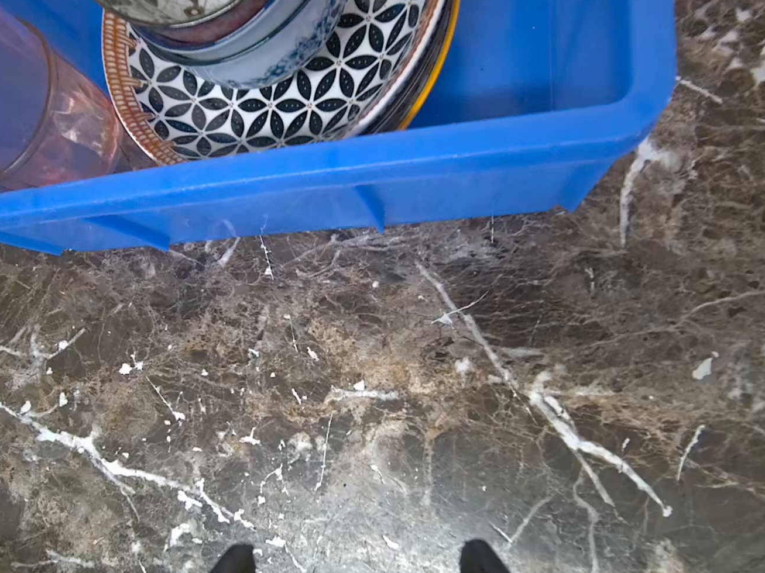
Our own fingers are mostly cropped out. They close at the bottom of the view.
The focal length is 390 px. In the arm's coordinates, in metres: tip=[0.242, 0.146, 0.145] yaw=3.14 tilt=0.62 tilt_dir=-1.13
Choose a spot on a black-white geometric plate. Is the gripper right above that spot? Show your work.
Black-white geometric plate: pixel (258, 113)
Spot straight below the gripper: (425, 455)
Gap right in the image ≈ -0.088 m
Gap up in the image ≈ 0.187 m
Image right, in the arm's axes = (cos(yaw), sin(yaw)) = (cos(3.14), sin(3.14)) = (-1.000, 0.002)
Image up, in the arm's axes = (-sin(yaw), cos(yaw)) = (-0.002, -1.000)
Move = gap right * image right + gap up * image up = -0.088 * (-1.000, 0.002) + 0.187 * (-0.002, -1.000) = (0.088, -0.187) m
Target = tip + move = (0.242, 0.146) + (0.088, -0.187) = (0.330, -0.041) m
Distance to move = sqrt(0.088^2 + (-0.187)^2) = 0.207 m
Lined up (within 0.02 m)? 0.207 >= 0.02, so no
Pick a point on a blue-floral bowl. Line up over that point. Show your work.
Blue-floral bowl: pixel (241, 51)
Spot straight below the gripper: (425, 455)
Gap right in the image ≈ -0.062 m
Gap up in the image ≈ 0.172 m
Image right, in the arm's axes = (cos(yaw), sin(yaw)) = (cos(3.14), sin(3.14)) = (-1.000, 0.002)
Image up, in the arm's axes = (-sin(yaw), cos(yaw)) = (-0.002, -1.000)
Move = gap right * image right + gap up * image up = -0.062 * (-1.000, 0.002) + 0.172 * (-0.002, -1.000) = (0.062, -0.172) m
Target = tip + move = (0.242, 0.146) + (0.062, -0.172) = (0.304, -0.026) m
Distance to move = sqrt(0.062^2 + (-0.172)^2) = 0.183 m
Lined up already (within 0.02 m)? 0.183 >= 0.02, so no
